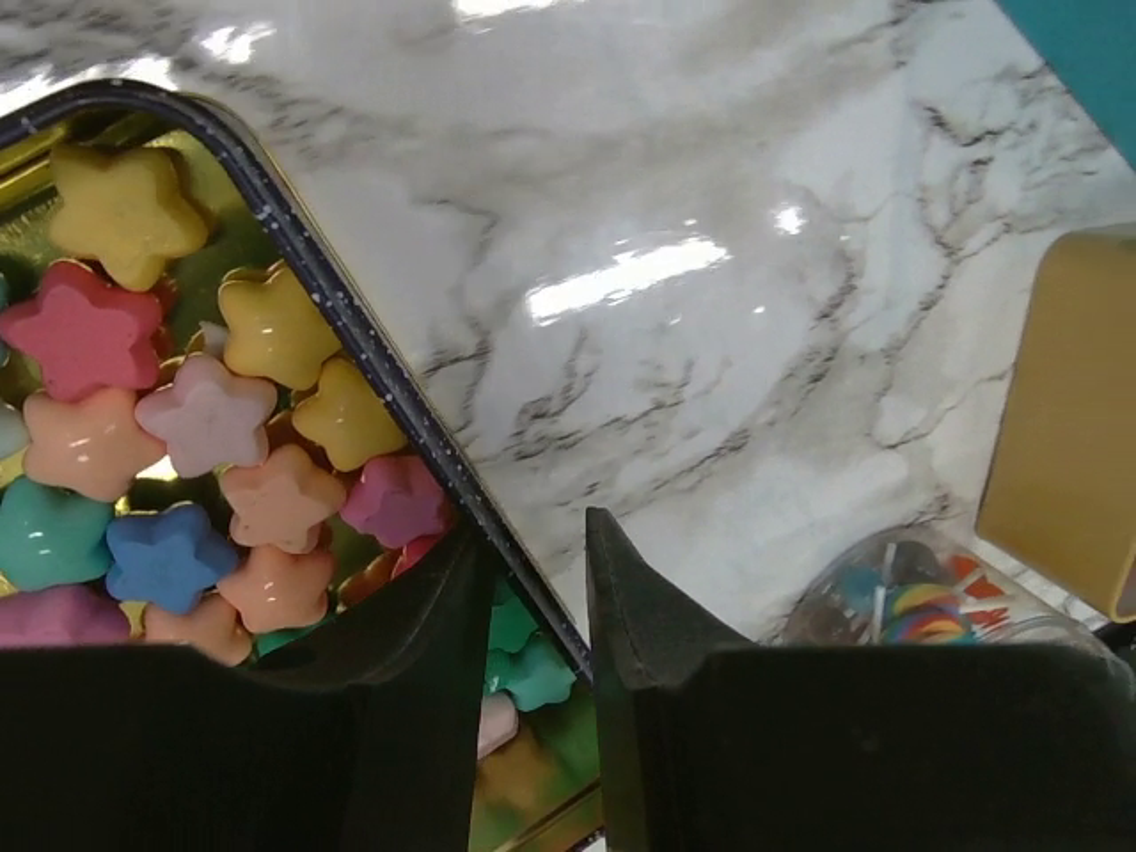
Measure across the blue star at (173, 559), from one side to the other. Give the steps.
Physical span ≈ 2.1 cm
Edge pixels: (173, 506), (173, 611)
Span in the image = 611 − 506 = 105 px
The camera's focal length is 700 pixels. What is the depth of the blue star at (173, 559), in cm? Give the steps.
Distance = focal length × physical span ÷ span in the image = 700 × 2.1 ÷ 105 = 14.0 cm
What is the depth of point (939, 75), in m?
0.174
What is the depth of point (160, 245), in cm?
11.1
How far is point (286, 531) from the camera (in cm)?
13.4
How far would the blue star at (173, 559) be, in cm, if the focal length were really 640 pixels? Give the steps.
Distance = focal length × physical span ÷ span in the image = 640 × 2.1 ÷ 105 = 12.8 cm
